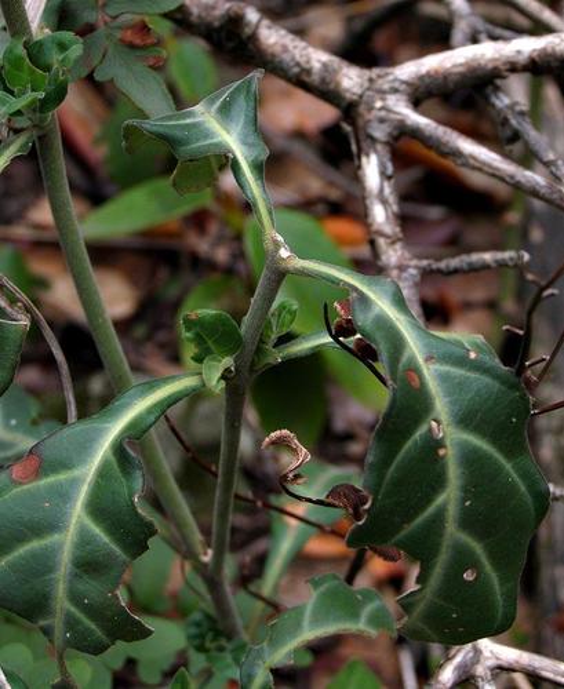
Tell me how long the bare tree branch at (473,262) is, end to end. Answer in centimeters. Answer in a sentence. A ruler laid along the bare tree branch at (473,262) would read about 3.3 cm.
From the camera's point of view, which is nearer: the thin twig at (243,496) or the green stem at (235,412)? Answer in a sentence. Looking at the thin twig at (243,496) and the green stem at (235,412), the camera sits closer to the green stem.
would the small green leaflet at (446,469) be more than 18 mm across yes
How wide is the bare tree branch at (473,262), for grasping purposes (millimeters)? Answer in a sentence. A grasp on the bare tree branch at (473,262) requires a jaw opening of about 6 mm.
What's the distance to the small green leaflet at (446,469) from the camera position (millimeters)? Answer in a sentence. The small green leaflet at (446,469) appears at a camera distance of 345 mm.
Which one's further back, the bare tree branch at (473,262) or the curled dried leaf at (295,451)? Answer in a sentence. Seen from the camera, of the bare tree branch at (473,262) and the curled dried leaf at (295,451) the further one is the bare tree branch.
